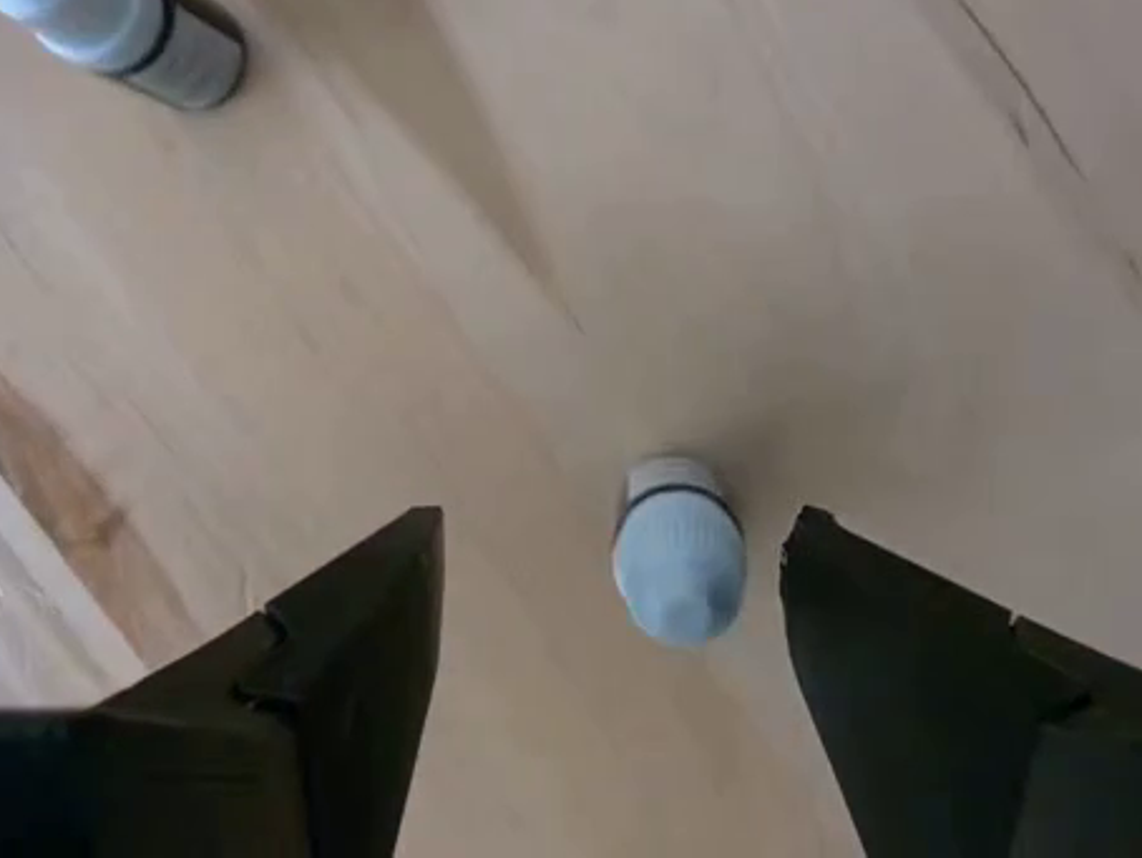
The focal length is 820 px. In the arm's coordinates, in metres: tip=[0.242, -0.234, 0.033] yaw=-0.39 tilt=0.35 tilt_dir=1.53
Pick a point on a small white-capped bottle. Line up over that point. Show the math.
Small white-capped bottle: at (119, 16)
Spot straight below the gripper: (628, 554)
Error right in the image ≈ -0.069 m
Error up in the image ≈ 0.074 m
Image right, in the arm's axes = (cos(yaw), sin(yaw)) = (cos(-0.39), sin(-0.39)) = (0.925, -0.380)
Image up, in the arm's axes = (-sin(yaw), cos(yaw)) = (0.380, 0.925)
Move = error right × image right + error up × image up = -0.069 × (0.925, -0.380) + 0.074 × (0.380, 0.925) = (-0.036, 0.095) m
Goal = tip + move = (0.242, -0.234) + (-0.036, 0.095) = (0.206, -0.139) m
Distance to move = √((-0.036)² + 0.095²) = 0.102 m
Lined up to begin with (within 0.02 m)? 0.102 ≥ 0.02, so no
